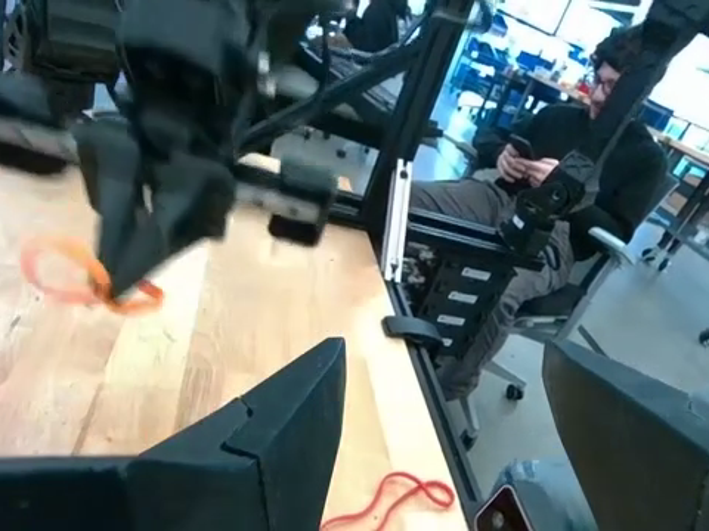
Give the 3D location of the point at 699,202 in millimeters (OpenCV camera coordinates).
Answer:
(2609, -477, 3355)

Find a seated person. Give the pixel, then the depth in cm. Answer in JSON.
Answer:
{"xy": [560, 130], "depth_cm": 145.2}

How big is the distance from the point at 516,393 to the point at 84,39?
5.662 ft

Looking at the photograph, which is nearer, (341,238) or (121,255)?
(121,255)

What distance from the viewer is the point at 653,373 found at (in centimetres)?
224.9

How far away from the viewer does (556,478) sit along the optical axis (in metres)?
0.281

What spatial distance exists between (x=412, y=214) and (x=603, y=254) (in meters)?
0.987

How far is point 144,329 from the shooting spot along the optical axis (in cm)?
36.3

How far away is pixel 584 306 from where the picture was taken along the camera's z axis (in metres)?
1.443

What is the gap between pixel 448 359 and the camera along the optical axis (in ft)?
2.473

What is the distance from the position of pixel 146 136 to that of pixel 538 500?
0.946 ft

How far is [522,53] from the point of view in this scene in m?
4.511

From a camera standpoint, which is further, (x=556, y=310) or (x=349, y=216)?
(x=556, y=310)

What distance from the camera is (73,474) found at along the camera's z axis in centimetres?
3.6

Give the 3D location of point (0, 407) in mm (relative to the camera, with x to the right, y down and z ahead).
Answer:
(-193, 78, 280)

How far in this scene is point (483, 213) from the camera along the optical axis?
1399mm

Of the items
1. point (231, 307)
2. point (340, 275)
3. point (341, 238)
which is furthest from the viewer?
point (341, 238)
